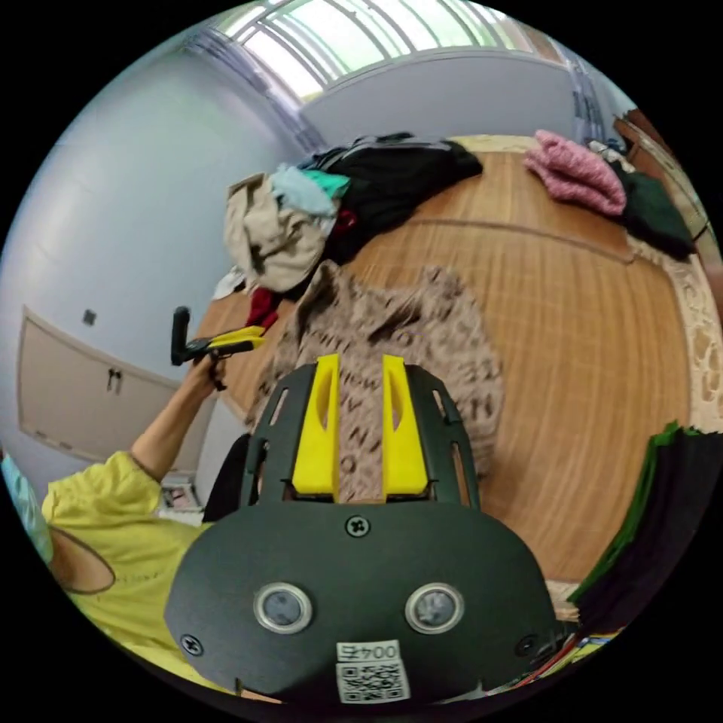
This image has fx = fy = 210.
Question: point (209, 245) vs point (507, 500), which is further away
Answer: point (209, 245)

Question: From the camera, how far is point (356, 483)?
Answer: 35.7 centimeters

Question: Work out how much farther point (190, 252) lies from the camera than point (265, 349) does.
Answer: 55.7 centimeters

